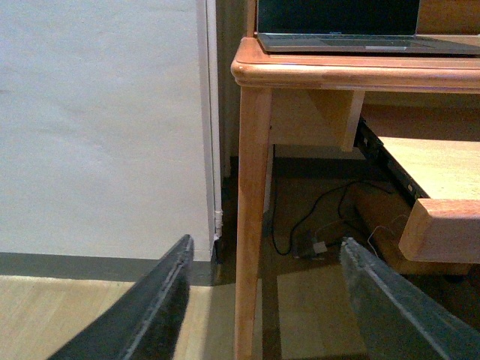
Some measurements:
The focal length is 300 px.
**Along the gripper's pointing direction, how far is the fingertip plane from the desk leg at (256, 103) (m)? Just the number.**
0.28

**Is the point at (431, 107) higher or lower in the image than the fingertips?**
Higher.

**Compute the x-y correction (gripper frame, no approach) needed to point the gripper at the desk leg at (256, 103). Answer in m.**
0.01 to the right and 0.03 down

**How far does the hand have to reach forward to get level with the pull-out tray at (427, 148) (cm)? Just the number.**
23

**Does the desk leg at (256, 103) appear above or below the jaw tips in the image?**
Above.

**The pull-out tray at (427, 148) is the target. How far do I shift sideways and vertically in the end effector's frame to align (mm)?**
204 to the right and 63 down

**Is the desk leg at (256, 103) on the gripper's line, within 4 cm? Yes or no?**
Yes.

